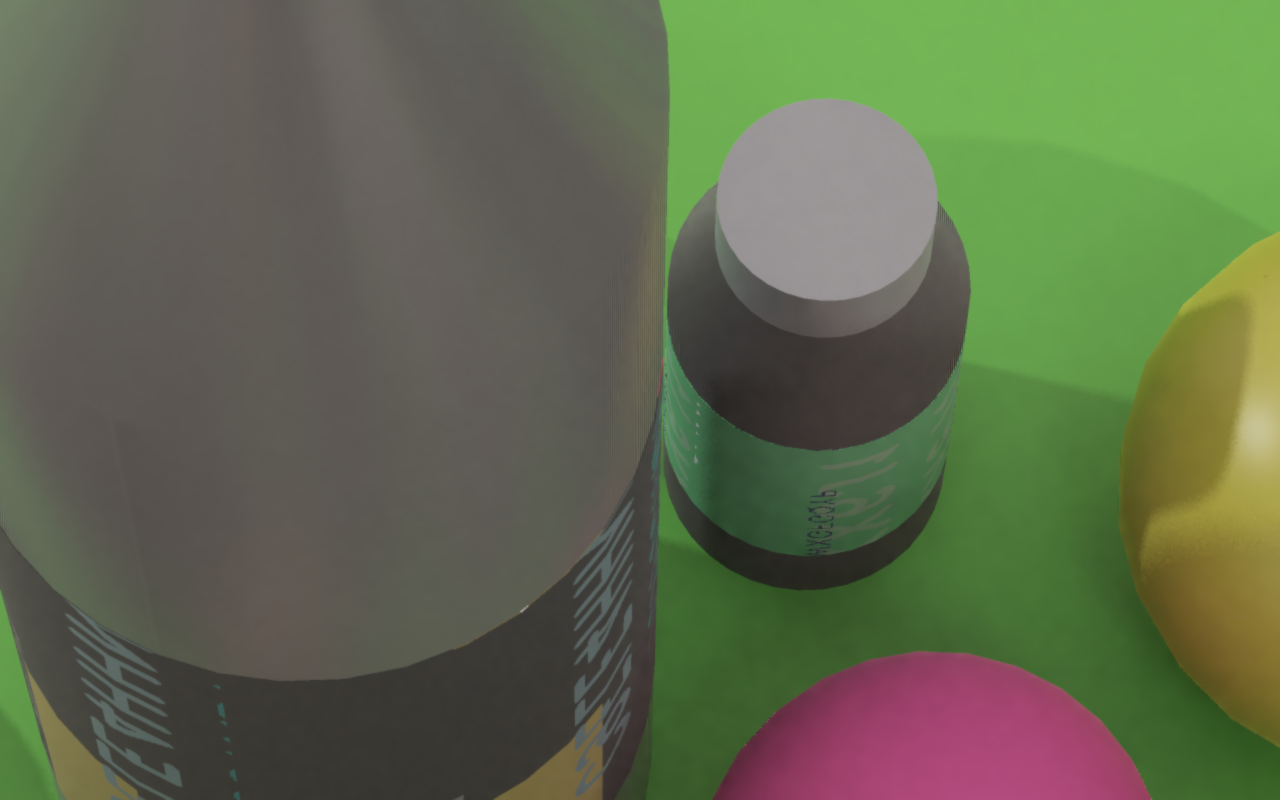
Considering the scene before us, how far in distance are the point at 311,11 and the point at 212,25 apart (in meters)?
0.010

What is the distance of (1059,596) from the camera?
0.877 metres

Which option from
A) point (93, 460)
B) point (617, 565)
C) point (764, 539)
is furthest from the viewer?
point (764, 539)

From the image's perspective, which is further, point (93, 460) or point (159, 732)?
point (159, 732)

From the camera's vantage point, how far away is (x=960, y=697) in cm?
80.7

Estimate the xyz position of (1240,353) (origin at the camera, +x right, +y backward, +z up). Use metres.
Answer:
(0.084, -0.819, 0.006)

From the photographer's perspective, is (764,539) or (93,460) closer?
(93,460)

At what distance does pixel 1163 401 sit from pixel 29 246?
0.800 ft

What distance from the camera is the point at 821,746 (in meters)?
0.805

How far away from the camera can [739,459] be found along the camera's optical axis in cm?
83.5

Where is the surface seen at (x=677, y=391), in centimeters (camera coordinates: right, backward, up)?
(0.5, -83.8, 0.1)

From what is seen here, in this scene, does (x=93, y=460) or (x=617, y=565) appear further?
(x=617, y=565)

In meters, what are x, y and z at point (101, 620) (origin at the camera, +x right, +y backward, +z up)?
(-0.065, -0.708, -0.027)

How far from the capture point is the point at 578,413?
67.0cm

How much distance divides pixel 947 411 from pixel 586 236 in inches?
8.30

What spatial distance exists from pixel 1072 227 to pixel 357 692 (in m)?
0.221

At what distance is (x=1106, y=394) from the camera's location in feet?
2.917

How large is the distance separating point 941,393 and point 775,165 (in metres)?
0.050

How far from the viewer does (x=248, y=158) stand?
610mm

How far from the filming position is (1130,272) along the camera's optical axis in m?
0.897

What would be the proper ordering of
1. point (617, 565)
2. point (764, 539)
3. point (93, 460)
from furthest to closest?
point (764, 539), point (617, 565), point (93, 460)

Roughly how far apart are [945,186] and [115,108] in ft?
1.012

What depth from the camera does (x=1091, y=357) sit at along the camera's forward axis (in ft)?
2.925
